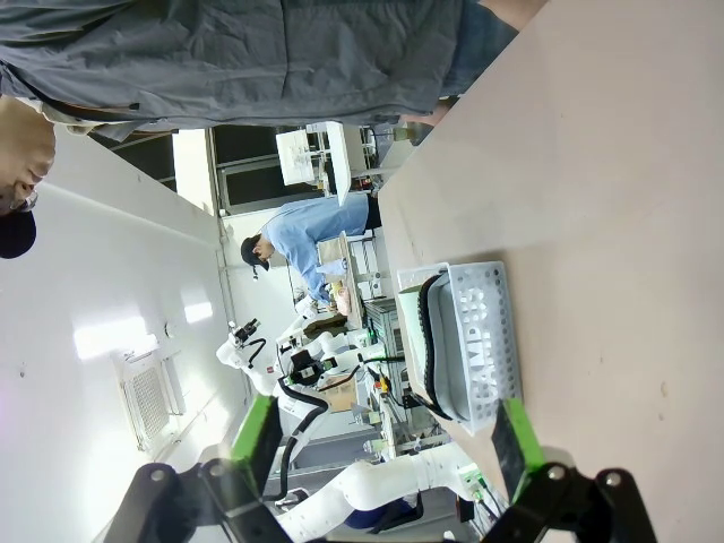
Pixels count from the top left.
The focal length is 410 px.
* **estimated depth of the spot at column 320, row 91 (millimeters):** 481
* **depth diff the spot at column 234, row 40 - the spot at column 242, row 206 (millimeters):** -4613
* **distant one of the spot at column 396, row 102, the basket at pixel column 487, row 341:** spot at column 396, row 102
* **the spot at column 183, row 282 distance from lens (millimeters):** 3694
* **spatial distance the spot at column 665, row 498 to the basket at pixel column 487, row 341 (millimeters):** 275
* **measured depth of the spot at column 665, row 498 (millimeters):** 213
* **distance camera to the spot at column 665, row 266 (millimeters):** 216
